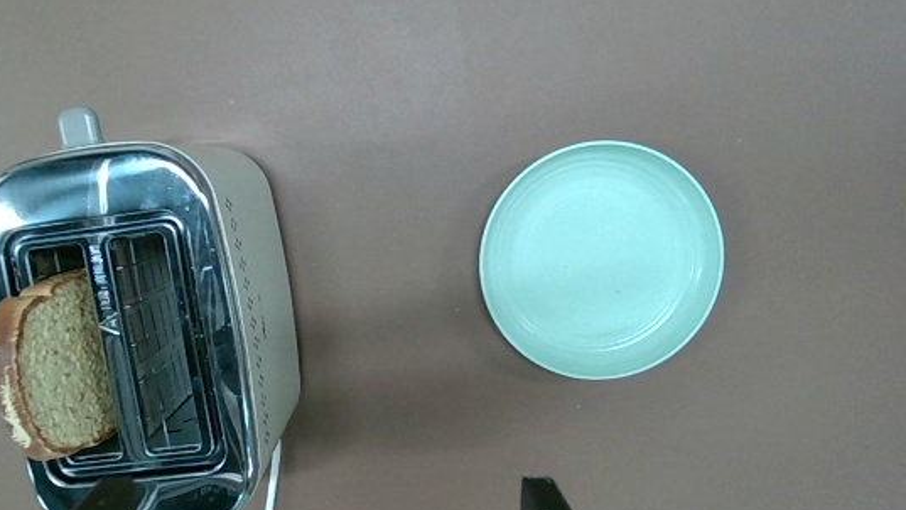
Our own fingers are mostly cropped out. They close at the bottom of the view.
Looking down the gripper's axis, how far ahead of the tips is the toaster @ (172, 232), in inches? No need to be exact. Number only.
9

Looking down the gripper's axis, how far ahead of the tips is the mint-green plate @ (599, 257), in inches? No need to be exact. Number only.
15

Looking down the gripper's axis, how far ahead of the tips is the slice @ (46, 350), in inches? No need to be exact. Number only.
8

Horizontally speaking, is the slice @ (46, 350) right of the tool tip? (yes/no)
No.

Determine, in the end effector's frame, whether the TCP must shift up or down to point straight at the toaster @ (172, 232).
up

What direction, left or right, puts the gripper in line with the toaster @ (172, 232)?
left

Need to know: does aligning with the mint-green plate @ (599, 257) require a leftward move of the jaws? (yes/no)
No.

